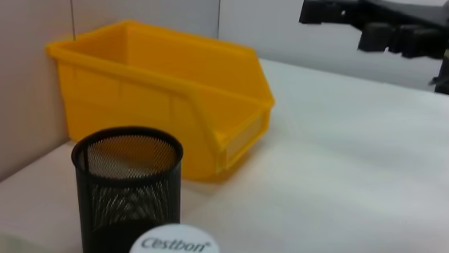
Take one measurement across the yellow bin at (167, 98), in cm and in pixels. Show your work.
True span ≈ 24.5 cm
Edge pixels: (57, 72), (268, 126)
Span in pixels = √((268 - 57)² + (126 - 72)²) = 218 px
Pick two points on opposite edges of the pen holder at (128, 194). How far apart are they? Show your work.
True span ≈ 7.4 cm
Edge pixels: (80, 213), (180, 200)
Span in pixels = √((180 - 80)² + (213 - 200)²) = 101 px
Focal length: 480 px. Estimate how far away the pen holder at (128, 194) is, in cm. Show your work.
Depth = focal length × true span / span in pixels = 480 × 7.4 / 101 = 35.2 cm
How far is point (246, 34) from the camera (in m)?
0.91
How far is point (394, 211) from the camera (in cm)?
49.9
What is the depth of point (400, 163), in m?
0.59
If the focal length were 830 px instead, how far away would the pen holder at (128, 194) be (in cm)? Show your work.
Depth = focal length × true span / span in pixels = 830 × 7.4 / 101 = 60.8 cm
